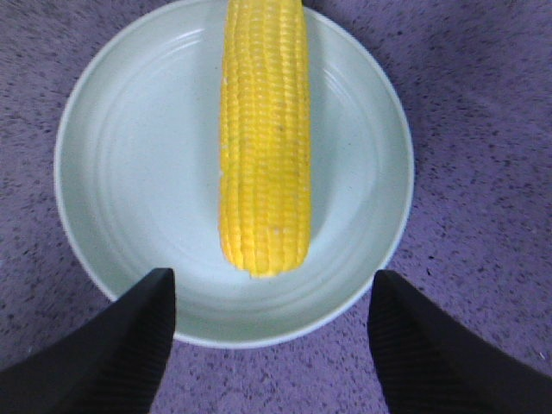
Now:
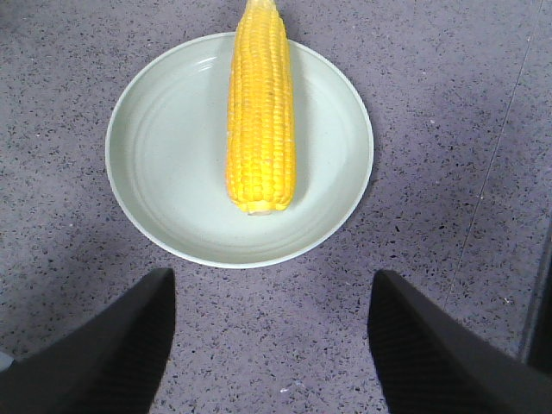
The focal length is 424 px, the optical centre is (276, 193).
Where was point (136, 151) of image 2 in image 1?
[100, 172]
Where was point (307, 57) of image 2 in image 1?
[331, 34]
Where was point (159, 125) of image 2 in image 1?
[127, 134]
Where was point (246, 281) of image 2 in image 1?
[248, 340]
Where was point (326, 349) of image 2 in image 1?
out of view
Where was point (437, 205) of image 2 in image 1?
[480, 242]
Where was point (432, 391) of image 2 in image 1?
on the gripper
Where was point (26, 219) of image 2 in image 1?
out of view
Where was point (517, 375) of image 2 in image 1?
on the gripper
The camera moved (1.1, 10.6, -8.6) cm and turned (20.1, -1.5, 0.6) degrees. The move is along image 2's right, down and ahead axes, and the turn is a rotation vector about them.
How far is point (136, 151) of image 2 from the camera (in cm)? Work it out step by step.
Match in image 1: (100, 172)
Lens distortion: small
With the camera's turn undone = (100, 172) rotated by (-20.1, 1.5, -0.6) degrees = (106, 326)
Parallax in y = 326 - 151 = 175 px
Pixels from centre = 326 - 193 = 133 px
Depth = (focal length * move down - pixels from centre * move ahead) / parallax = (424 * 10.6 - 133 * (-8.6)) / 175 = (4494.4 - (-1143.8)) / 175 = 5638.2 / 175 = 32.2 cm
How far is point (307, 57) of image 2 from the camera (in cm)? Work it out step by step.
Match in image 1: (331, 34)
Lens distortion: small
With the camera's turn undone = (331, 34) rotated by (-20.1, 1.5, -0.6) degrees = (338, 189)
Parallax in y = 189 - 57 = 132 px
Pixels from centre = 189 - 193 = -4 px
Depth = (focal length * move down - pixels from centre * move ahead) / parallax = (424 * 10.6 - (-4) * (-8.6)) / 132 = (4494.4 - 34.4) / 132 = 4460 / 132 = 33.8 cm
